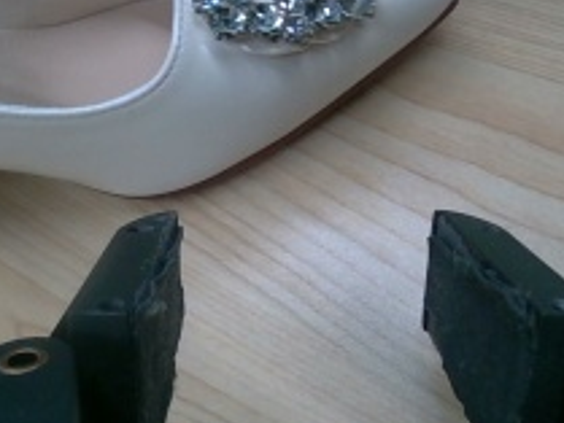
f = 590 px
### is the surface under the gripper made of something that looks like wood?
yes, it has a light wood grain look.

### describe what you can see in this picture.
a pale dress shoe with a sparkly decoration near the toe sits on a light wood-grain surface, partly cut off at the top of the view. two dark gripper jaws reach in from the bottom, open with nothing between them.

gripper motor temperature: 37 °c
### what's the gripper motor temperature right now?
the gripper motor is at 37 °c.

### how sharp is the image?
it's a bit soft and grainy, but the main things are still easy to make out.

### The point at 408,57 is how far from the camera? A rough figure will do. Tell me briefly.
Maybe 17cm.

